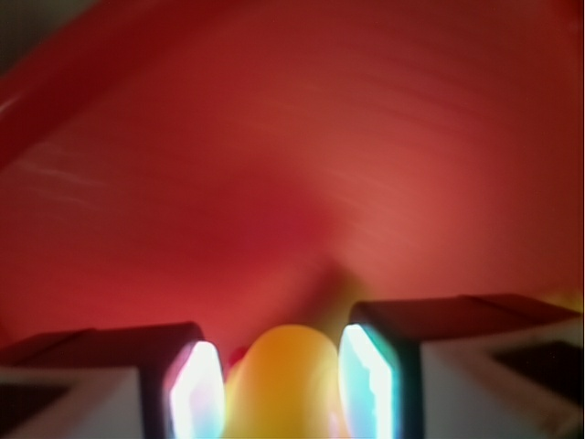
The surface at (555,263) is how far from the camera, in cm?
approximately 10.9cm

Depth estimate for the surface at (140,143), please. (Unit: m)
approximately 0.095m

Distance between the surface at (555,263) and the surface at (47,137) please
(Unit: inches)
approximately 7.5in

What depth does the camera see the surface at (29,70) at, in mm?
approximately 88mm

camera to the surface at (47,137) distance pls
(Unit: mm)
approximately 94mm

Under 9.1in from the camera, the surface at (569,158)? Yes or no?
yes

